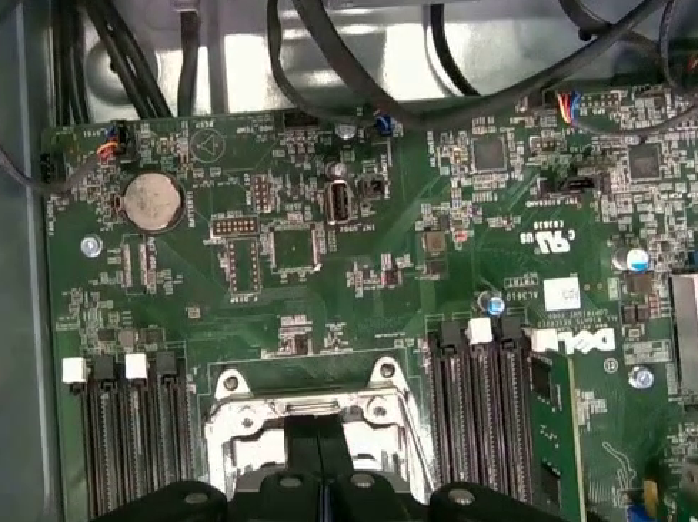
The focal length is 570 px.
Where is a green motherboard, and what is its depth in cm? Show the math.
Location: (289, 250)
Edges: (52, 319), (674, 319)
Size in the image = 674 - 52 = 622 px
Actual size: about 22.7 cm
Depth = focal length * actual size / size in the image = 570 * 22.7 / 622 = 20.8 cm
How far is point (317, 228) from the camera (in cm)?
20.5
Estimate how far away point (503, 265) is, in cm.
20.6
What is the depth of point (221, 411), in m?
0.198
